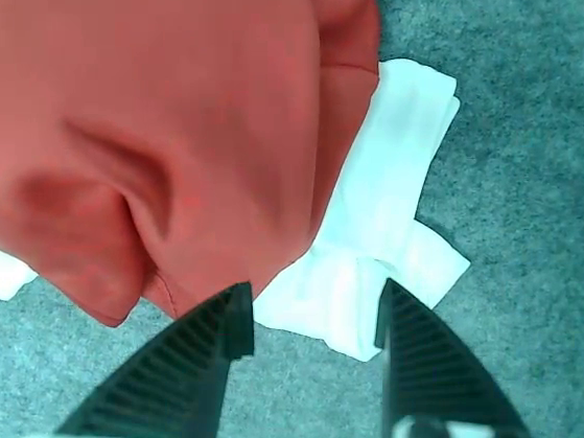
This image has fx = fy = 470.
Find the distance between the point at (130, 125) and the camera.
roughly 4.6 in

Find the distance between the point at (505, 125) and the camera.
roughly 8.7 in

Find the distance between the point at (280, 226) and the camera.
roughly 6.5 in

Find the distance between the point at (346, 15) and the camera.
roughly 6.9 in

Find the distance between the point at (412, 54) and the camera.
roughly 8.5 in

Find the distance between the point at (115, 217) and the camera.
roughly 5.2 in

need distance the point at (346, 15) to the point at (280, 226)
roughly 3.3 in

